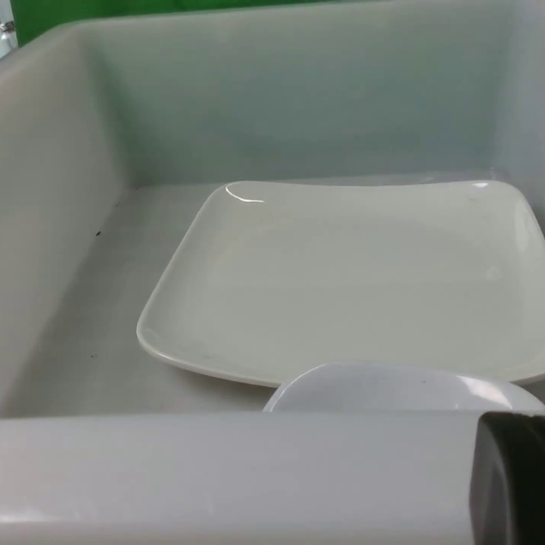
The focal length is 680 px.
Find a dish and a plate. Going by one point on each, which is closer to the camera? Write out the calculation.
Dish: pixel (405, 385), depth ≈ 32.0 cm
Plate: pixel (359, 280), depth ≈ 46.0 cm
Comparison: 32.0 < 46.0
Closer: dish
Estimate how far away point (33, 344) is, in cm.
42.4
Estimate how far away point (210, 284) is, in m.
0.47
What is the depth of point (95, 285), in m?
0.48
